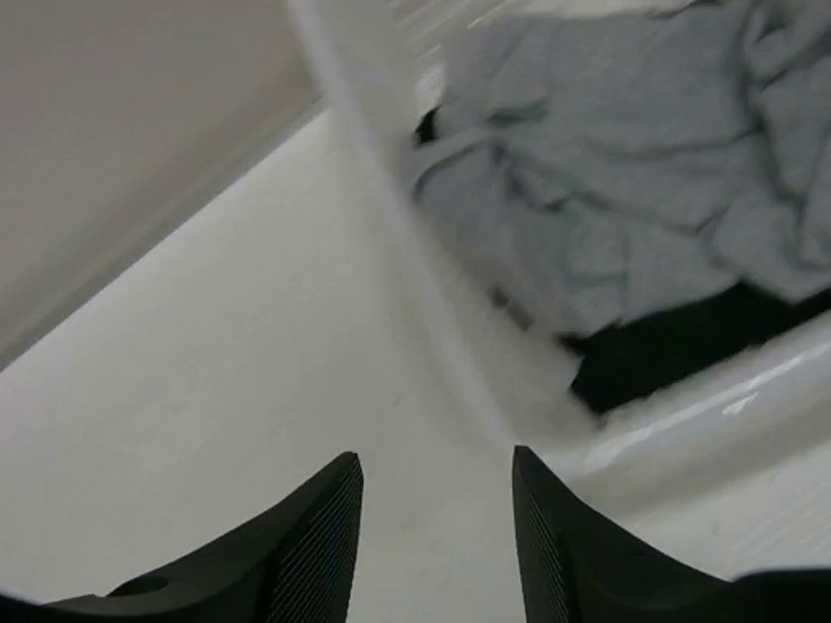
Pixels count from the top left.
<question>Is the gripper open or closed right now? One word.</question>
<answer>Open</answer>
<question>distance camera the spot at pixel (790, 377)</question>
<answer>Approximately 23.2 cm</answer>
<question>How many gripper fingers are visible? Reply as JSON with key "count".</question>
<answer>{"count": 2}</answer>
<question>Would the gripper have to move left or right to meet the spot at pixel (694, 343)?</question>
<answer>Right</answer>
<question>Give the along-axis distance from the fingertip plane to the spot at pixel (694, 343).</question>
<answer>Approximately 13.3 cm</answer>
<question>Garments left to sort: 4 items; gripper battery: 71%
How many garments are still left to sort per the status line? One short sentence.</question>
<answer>There are 4 items left to sort.</answer>
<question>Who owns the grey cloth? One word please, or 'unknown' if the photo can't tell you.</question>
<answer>Unknown</answer>
